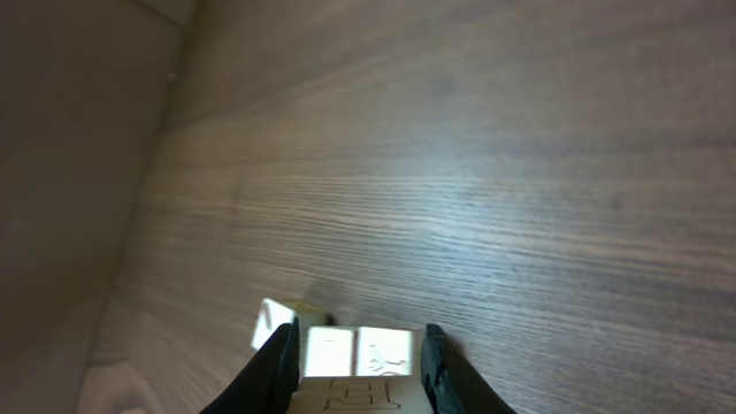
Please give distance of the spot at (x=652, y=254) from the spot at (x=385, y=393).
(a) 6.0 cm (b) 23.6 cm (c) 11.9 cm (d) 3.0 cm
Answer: c
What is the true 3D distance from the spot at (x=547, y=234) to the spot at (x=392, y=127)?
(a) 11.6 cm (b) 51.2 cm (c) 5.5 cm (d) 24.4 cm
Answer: a
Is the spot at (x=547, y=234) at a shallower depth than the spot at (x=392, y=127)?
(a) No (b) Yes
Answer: b
